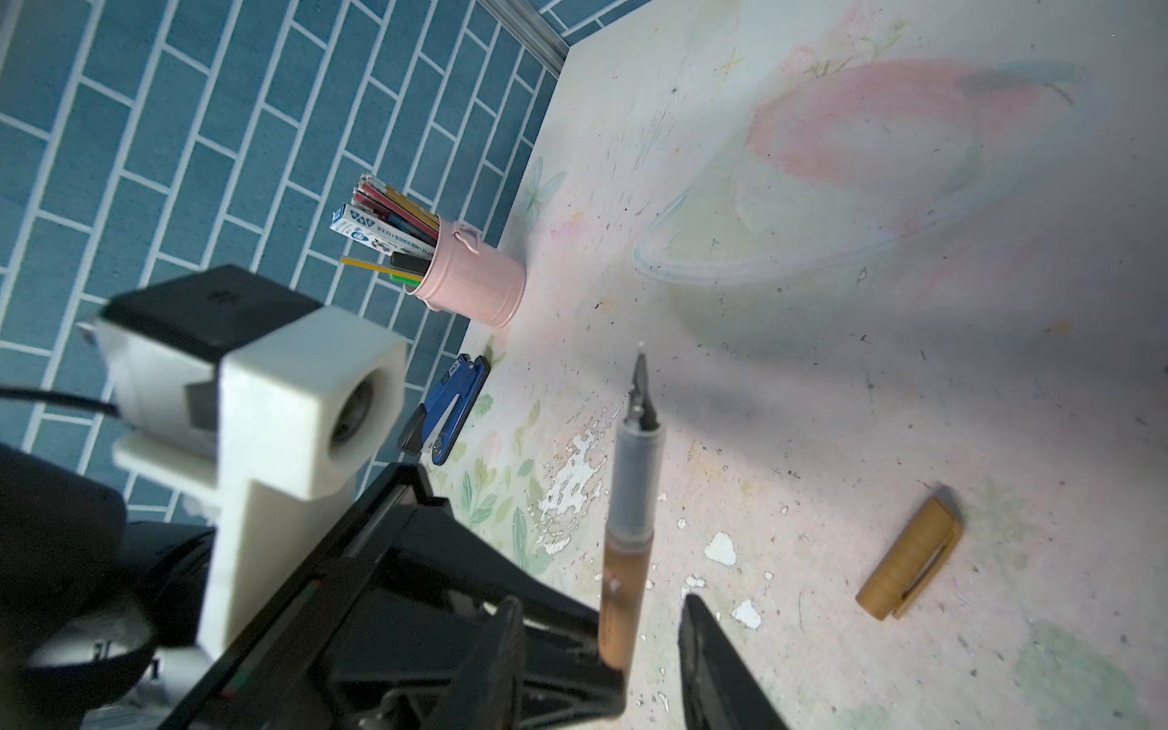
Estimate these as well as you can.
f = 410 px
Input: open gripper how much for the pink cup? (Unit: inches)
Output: 4.4 inches
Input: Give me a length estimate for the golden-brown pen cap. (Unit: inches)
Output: 2.2 inches
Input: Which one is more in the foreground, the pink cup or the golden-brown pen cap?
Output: the golden-brown pen cap
